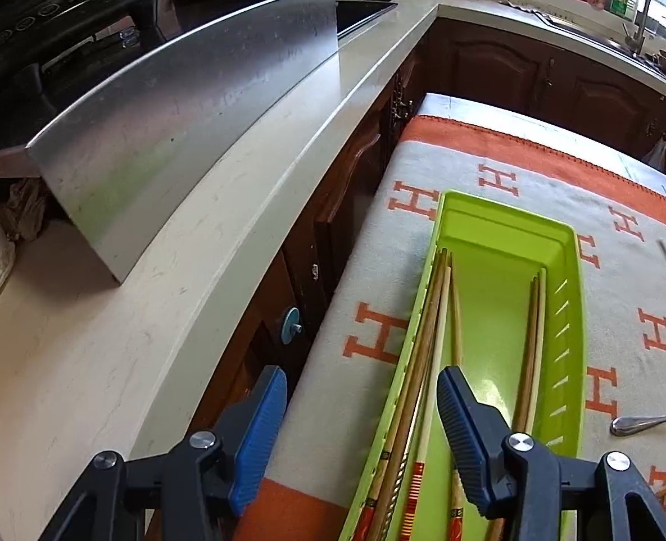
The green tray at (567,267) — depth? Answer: 22.2 centimeters.
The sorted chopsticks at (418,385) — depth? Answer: 20.6 centimeters.
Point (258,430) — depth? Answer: 8.7 centimeters.
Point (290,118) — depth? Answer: 24.2 centimeters.
